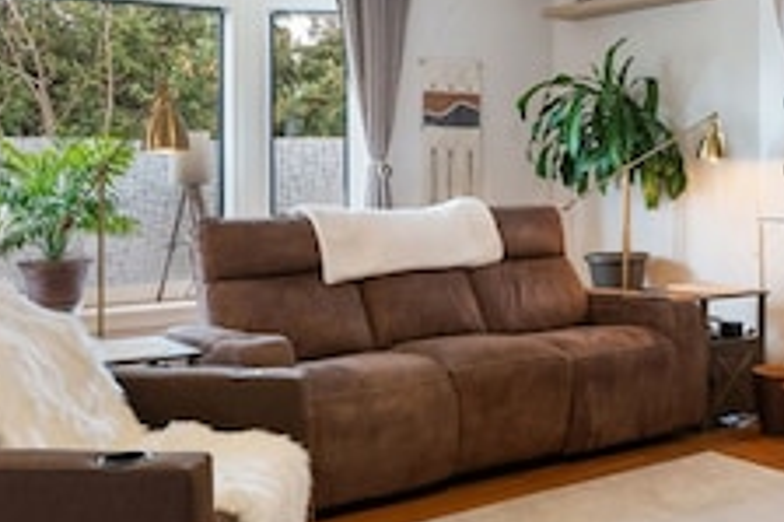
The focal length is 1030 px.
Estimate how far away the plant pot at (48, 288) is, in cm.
440.6
